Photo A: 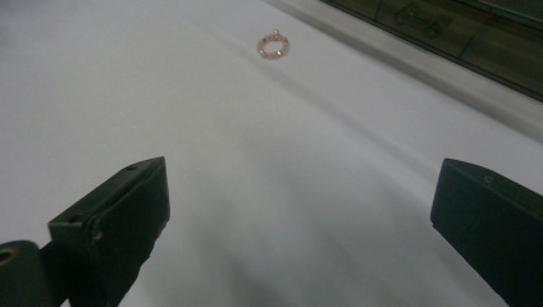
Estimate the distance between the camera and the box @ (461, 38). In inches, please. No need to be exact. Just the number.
7
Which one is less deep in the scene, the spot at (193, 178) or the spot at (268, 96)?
spot at (193, 178)
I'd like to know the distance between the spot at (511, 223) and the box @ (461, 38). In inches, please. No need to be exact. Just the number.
7
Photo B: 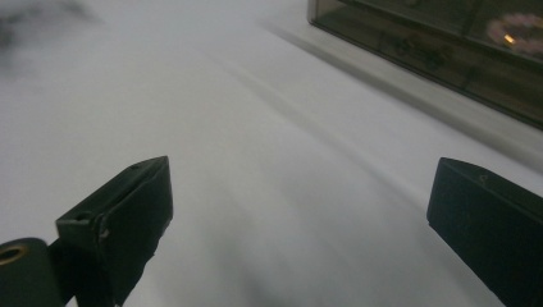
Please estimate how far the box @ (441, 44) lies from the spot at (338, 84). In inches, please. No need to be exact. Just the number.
3
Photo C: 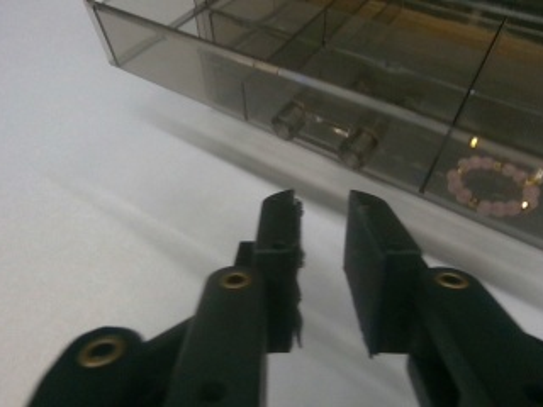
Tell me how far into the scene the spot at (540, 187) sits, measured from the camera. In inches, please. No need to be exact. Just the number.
4
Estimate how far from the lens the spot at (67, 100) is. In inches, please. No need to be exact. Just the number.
11
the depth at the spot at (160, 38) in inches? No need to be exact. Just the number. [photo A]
9
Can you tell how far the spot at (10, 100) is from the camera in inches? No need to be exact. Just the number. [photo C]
11
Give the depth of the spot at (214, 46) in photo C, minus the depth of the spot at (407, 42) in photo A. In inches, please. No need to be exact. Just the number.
-4
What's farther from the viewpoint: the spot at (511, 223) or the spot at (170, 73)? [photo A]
spot at (170, 73)
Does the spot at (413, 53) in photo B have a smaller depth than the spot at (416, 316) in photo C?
no
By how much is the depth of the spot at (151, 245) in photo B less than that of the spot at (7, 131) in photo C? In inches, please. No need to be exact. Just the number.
7
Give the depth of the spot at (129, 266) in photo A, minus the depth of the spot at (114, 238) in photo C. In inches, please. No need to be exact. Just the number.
-5
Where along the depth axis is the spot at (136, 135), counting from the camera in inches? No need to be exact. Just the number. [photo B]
8
